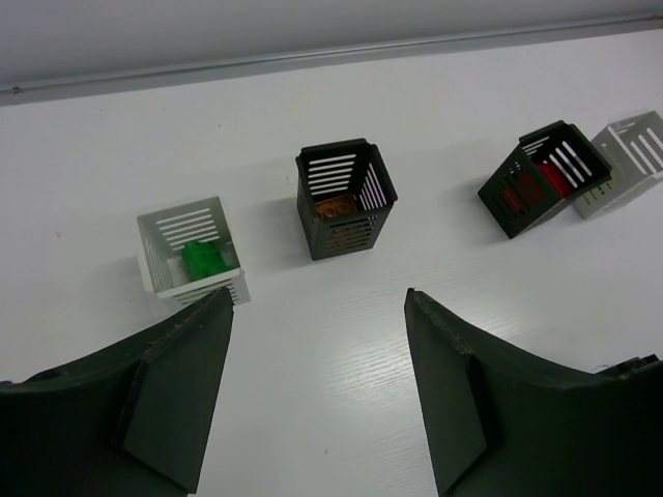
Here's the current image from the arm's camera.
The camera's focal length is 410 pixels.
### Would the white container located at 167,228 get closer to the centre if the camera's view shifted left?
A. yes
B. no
A.

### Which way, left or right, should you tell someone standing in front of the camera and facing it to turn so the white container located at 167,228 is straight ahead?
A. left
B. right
B.

